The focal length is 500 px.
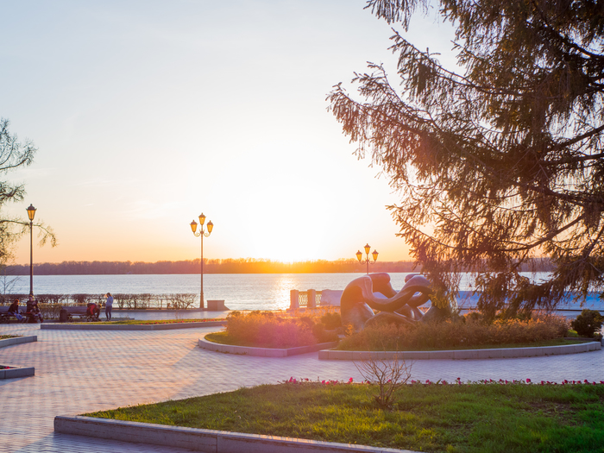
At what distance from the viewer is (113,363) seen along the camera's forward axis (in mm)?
12328

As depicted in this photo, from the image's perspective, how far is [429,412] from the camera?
6785 mm

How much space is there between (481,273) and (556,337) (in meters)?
9.70

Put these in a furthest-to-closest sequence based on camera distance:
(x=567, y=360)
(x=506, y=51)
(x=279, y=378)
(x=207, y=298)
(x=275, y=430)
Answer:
(x=207, y=298)
(x=567, y=360)
(x=279, y=378)
(x=506, y=51)
(x=275, y=430)

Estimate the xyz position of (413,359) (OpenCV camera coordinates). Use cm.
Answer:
(280, 333, 1244)

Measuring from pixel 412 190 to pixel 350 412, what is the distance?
3265mm

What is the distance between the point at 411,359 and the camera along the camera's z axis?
12.4m

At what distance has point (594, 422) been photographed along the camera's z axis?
6.01m

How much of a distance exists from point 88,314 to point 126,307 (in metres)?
10.6

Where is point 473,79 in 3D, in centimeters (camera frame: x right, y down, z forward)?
(255, -218, 739)

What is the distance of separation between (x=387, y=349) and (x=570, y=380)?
4.35m

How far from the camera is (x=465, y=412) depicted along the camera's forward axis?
6633 mm

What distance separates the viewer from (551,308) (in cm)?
709

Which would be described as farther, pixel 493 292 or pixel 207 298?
pixel 207 298

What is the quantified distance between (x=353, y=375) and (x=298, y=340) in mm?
4312

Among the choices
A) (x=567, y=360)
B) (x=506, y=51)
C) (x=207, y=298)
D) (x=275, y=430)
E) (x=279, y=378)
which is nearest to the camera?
(x=275, y=430)

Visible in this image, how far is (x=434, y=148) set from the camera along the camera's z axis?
6.86 m

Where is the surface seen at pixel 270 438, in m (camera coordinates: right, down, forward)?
(-0.36, 2.43, 5.68)

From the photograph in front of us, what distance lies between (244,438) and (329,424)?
107 cm

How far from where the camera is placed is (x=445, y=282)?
290 inches

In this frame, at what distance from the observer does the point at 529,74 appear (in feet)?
22.5

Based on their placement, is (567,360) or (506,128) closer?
(506,128)
